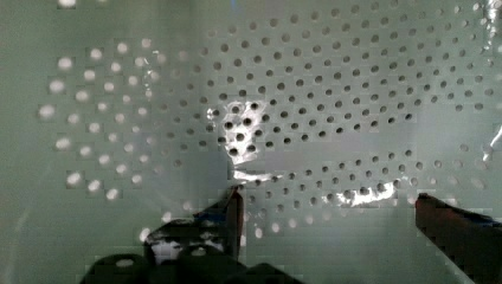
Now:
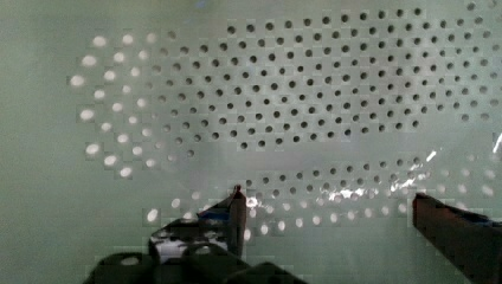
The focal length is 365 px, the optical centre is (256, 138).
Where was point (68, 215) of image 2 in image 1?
out of view
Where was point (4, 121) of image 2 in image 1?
out of view
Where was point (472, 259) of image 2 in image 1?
on the gripper
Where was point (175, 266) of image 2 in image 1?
on the gripper
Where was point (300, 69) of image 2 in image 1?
out of view
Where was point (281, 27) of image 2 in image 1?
out of view
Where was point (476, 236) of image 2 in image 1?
on the gripper
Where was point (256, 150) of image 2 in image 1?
out of view
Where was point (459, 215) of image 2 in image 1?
on the gripper
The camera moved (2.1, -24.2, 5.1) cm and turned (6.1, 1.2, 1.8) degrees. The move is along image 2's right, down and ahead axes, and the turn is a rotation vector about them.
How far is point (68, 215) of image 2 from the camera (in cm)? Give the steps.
In image 1: out of view, so can't triangulate
Estimated depth ≈ 16.6 cm
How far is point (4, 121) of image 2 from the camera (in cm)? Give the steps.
In image 1: out of view, so can't triangulate
Estimated depth ≈ 16.4 cm
